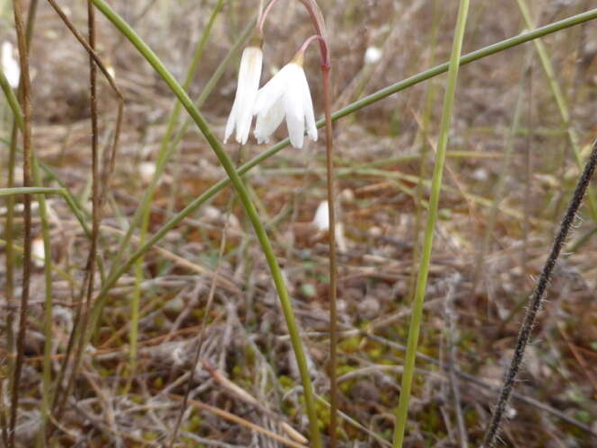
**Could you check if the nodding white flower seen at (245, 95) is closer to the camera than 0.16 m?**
yep

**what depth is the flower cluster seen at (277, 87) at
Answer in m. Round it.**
About 0.08 m from the camera.

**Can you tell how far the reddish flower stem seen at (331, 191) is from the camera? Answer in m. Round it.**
The camera is 0.07 m from the reddish flower stem seen at (331, 191).

